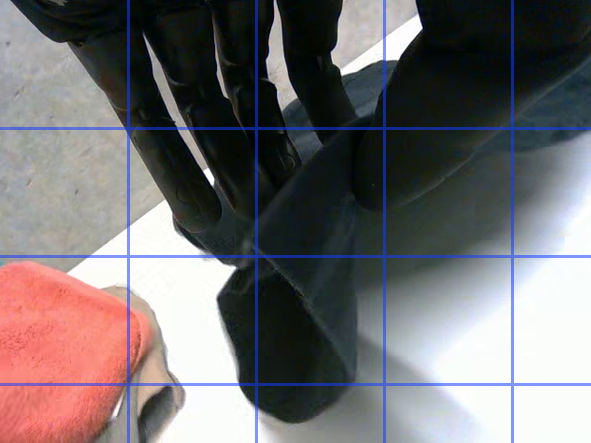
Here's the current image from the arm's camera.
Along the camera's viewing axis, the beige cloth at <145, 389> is 262 mm out.
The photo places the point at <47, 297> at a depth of 318 mm.
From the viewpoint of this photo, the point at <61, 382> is 260 mm away.
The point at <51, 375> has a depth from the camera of 263 mm.
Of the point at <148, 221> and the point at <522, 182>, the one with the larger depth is the point at <148, 221>.
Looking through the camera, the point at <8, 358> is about 270 mm away.
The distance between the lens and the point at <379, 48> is 811 mm.
